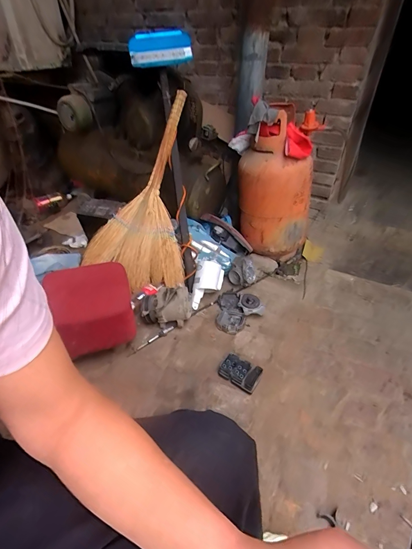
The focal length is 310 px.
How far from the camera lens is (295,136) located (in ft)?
3.924

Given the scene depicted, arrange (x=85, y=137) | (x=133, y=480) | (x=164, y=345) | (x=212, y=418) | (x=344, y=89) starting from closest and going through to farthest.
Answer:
(x=133, y=480) → (x=212, y=418) → (x=164, y=345) → (x=344, y=89) → (x=85, y=137)

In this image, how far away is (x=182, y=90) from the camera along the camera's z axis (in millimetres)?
1235

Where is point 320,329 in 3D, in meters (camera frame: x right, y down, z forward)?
(0.418, 0.203, 1.151)

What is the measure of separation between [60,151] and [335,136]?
4.643 feet

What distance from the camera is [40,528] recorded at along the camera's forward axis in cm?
31.4

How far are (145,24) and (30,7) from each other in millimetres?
561

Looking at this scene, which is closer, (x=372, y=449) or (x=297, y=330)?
(x=372, y=449)

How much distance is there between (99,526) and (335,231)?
164.2cm

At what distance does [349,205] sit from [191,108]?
1.004 metres

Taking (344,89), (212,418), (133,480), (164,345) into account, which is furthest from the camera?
(344,89)

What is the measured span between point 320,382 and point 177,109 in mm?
1137

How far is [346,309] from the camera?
1253 mm

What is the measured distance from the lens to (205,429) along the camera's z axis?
0.367 m

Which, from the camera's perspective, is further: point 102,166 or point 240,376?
point 102,166

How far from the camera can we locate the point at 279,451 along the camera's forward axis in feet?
2.755

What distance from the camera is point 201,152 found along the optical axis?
1.435 m

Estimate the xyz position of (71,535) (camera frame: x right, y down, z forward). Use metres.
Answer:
(-0.133, 0.258, 0.309)

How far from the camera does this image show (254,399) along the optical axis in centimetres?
94.2

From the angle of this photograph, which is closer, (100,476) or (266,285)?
(100,476)

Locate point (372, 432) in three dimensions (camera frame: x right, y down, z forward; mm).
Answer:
(442, 419, 833)

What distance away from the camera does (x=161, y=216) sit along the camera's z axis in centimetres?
128.0

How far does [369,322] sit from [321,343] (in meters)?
0.231
